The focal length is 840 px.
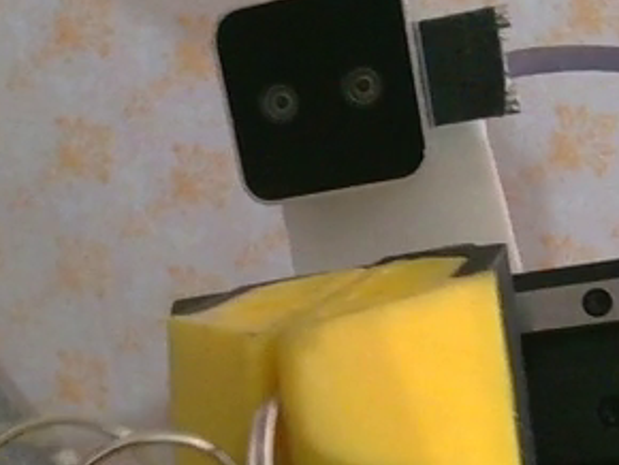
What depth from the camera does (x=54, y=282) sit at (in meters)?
0.68

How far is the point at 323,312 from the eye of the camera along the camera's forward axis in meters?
0.10

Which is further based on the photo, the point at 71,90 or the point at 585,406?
the point at 71,90

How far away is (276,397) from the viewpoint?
9.4 cm

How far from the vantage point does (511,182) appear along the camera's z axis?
24.08 inches

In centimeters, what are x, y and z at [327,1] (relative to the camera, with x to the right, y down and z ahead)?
(0.4, -4.7, 17.6)

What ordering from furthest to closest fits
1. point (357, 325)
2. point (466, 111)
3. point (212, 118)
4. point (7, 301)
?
point (7, 301) > point (212, 118) > point (466, 111) > point (357, 325)

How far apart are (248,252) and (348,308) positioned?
1.811 feet

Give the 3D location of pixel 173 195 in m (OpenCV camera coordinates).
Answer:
(-0.104, -0.027, 0.656)

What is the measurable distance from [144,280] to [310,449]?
23.43 inches

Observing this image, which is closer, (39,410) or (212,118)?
(212,118)

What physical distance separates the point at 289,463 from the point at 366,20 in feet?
0.35

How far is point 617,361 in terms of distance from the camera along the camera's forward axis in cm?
16.5

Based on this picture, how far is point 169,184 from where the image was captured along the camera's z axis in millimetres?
655

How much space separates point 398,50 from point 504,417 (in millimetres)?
94

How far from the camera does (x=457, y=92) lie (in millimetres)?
181

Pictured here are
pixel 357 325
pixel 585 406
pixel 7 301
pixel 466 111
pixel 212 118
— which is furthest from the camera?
pixel 7 301

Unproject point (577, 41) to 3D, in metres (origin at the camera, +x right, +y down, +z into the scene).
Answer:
(0.185, -0.131, 0.589)

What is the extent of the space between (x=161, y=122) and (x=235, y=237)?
103mm

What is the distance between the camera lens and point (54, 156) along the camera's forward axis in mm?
668

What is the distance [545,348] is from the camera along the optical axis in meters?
0.17

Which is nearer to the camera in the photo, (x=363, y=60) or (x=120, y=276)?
(x=363, y=60)
